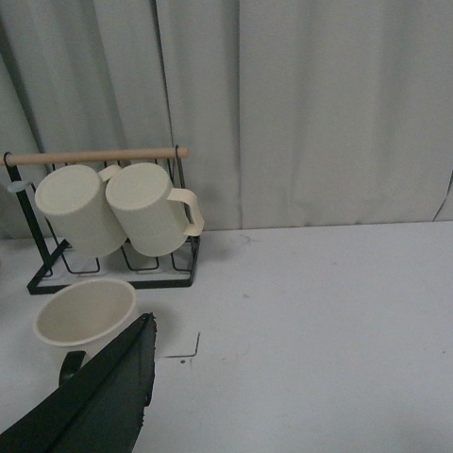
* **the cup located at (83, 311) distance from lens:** 0.401 m
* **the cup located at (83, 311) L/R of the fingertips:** Left
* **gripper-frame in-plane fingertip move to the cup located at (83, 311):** 0.201 m left, 0.206 m down
